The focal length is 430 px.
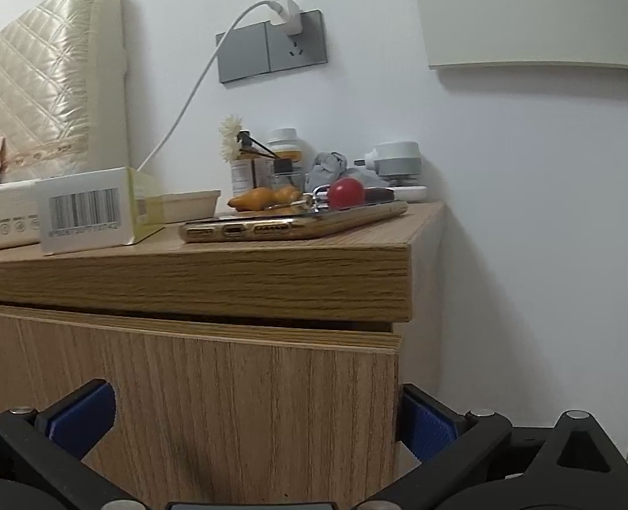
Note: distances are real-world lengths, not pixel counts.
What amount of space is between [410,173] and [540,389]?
1.160 ft

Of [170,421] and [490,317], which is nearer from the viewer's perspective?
[170,421]

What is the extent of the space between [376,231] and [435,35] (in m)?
0.45

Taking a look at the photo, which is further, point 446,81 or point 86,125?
point 86,125

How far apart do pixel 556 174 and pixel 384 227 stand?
43.6cm

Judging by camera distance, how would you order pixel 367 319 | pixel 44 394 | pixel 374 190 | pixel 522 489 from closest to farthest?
pixel 522 489, pixel 367 319, pixel 44 394, pixel 374 190

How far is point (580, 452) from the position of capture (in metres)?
0.07

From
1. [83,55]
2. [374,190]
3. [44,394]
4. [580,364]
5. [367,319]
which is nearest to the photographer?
[367,319]

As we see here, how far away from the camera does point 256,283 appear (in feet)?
0.49

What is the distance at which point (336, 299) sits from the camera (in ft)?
0.46

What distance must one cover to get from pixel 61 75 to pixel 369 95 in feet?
1.61

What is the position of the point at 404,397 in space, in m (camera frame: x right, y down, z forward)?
(0.028, 0.041, 0.122)

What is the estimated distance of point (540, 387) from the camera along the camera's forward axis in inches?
21.27

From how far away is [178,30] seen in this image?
2.084 ft

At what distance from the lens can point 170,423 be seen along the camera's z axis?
14.3cm

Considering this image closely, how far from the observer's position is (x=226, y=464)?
137 millimetres

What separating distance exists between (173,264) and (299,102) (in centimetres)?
48.8

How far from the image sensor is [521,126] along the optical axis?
0.50 metres

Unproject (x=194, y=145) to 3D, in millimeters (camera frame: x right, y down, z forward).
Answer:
(-187, -177, 661)

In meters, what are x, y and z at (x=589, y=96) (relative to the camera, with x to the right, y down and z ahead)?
(0.370, -0.209, 0.461)

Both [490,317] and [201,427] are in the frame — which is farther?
[490,317]

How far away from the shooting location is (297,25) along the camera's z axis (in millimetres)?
555

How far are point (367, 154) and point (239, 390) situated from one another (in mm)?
456
